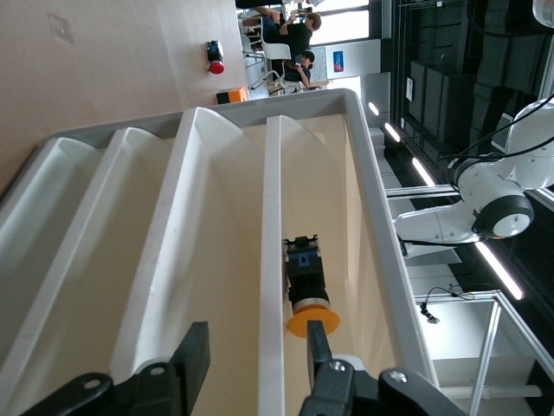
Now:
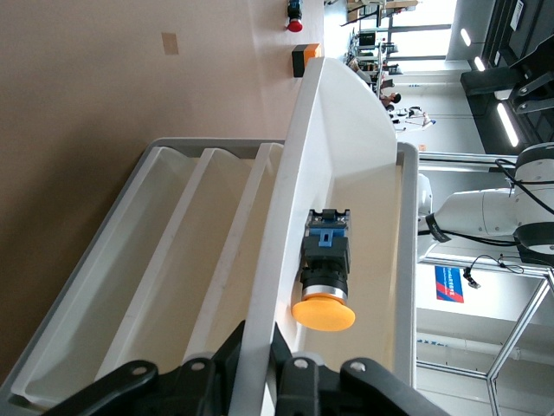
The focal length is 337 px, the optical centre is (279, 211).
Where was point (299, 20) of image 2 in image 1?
[220, 62]
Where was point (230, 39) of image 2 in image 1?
[144, 57]
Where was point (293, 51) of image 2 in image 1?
[217, 93]
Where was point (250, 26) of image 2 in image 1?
[167, 53]
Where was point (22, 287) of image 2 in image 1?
out of view
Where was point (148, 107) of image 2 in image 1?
[30, 89]
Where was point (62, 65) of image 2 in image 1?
out of view
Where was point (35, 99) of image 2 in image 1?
out of view
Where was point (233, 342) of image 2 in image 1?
on the gripper
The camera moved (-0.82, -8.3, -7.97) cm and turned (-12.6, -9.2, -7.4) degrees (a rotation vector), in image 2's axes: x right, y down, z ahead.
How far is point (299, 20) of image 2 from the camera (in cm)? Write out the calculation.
In image 1: (220, 62)
Lens distortion: small
Without the rotation = (220, 62) rotated by (12.6, 9.2, 7.4) degrees = (298, -39)
Shift in y = -39 - 20 = -59 px
Pixels from centre = -39 - 211 = -250 px
Depth = (focal length * move down - pixels from centre * move ahead) / shift = (337 * (-8.3) - (-250) * (-7.97)) / (-59) = (-2797.1 - 1992.5) / (-59) = -4789.6 / (-59) = 81.2 cm
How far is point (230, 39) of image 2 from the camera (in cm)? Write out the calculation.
In image 1: (144, 57)
Lens distortion: small
Without the rotation = (144, 57) rotated by (12.6, 9.2, 7.4) degrees = (217, -49)
Shift in y = -49 - 39 = -88 px
Pixels from centre = -49 - 211 = -260 px
Depth = (focal length * move down - pixels from centre * move ahead) / shift = (337 * (-8.3) - (-260) * (-7.97)) / (-88) = (-2797.1 - 2072.2) / (-88) = -4869.3 / (-88) = 55.3 cm
